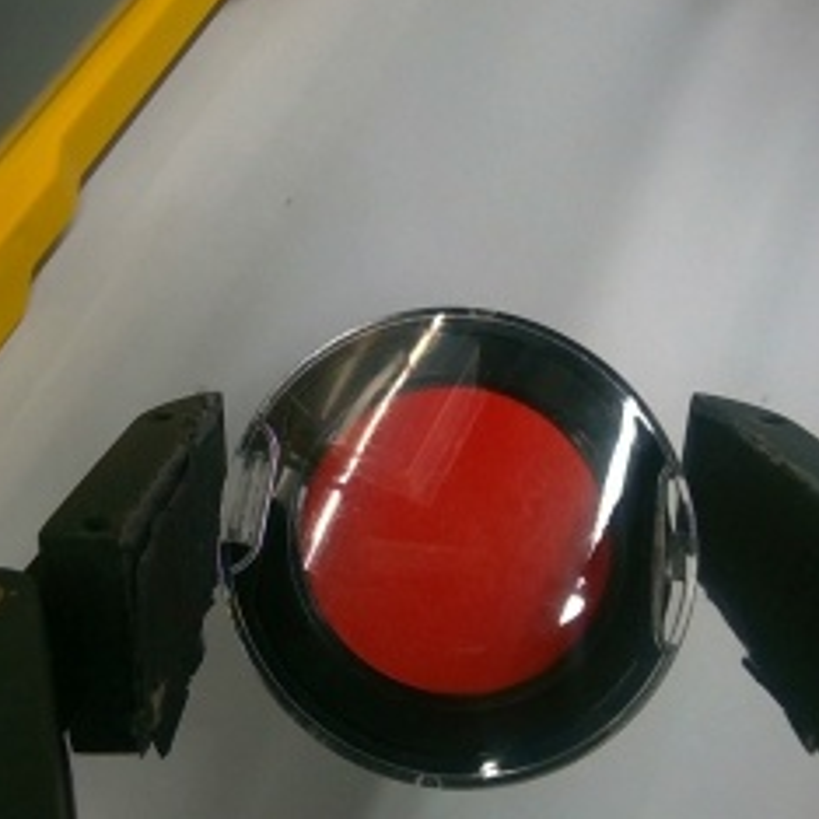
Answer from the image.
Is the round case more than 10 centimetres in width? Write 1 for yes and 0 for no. 0
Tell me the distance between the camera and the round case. 8.3 centimetres
